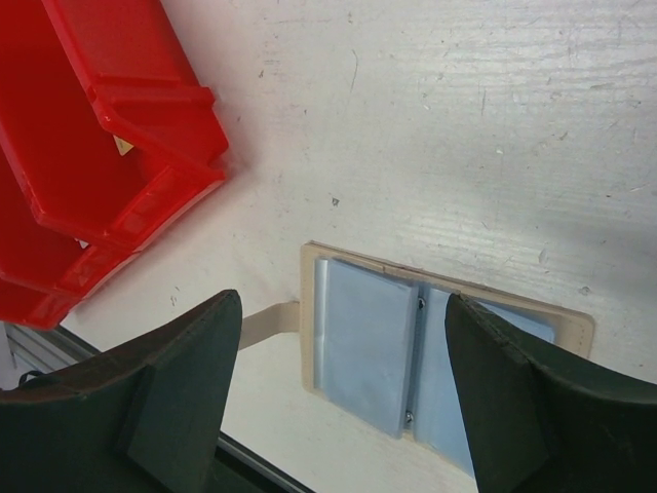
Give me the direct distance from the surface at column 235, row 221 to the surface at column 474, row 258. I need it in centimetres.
16.6
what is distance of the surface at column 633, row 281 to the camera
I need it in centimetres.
17.0
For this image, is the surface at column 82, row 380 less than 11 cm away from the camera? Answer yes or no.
Yes
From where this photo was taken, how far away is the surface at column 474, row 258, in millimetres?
208
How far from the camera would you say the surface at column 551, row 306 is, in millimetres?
191
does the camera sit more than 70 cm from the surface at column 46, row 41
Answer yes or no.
No
